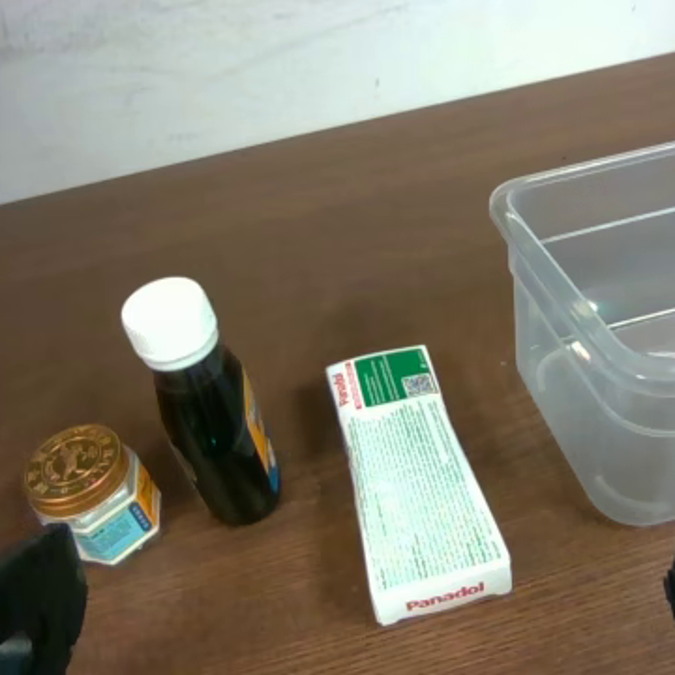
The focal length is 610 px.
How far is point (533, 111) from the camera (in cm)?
56.9
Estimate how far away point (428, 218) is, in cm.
44.7
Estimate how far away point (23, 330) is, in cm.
40.7
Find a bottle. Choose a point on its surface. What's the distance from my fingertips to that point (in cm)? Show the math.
Where the fingertips would meet: pixel (376, 555), depth ≈ 9.5 cm
Bottle: pixel (203, 387), depth ≈ 22.1 cm
Forward = object depth - fingertip depth = 22.1 - 9.5 = 12.6 cm
Right of the fingertips ≈ -6.4 cm
Down from the fingertips ≈ -1.6 cm
Straight-line distance = √(forward² + right² + down²) = √(12.6² + (-6.4)² + (-1.6)²) = 14.2 cm
